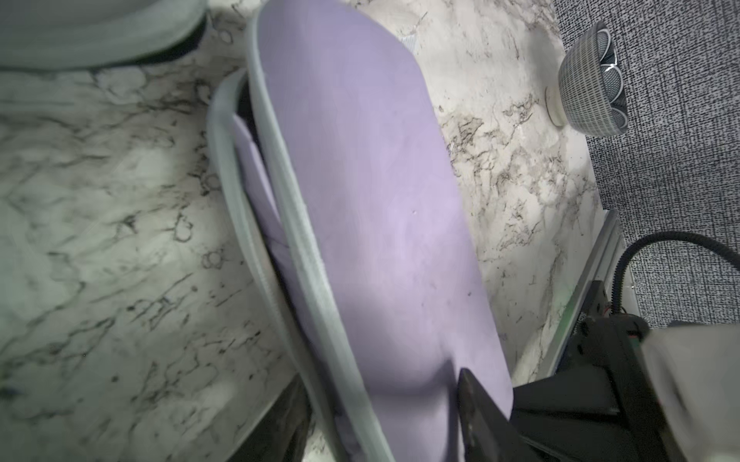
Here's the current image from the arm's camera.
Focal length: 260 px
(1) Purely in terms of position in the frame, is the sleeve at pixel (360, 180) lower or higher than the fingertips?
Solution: In the frame, the sleeve at pixel (360, 180) appears higher than the fingertips.
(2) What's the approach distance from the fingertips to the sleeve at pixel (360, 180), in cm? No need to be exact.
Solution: Approx. 1 centimetre.
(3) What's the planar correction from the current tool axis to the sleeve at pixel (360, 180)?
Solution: It's 5 mm to the left and 68 mm up in the gripper's frame.
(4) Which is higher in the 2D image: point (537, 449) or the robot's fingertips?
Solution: In the 2D image, the robot's fingertips appear higher than point (537, 449).
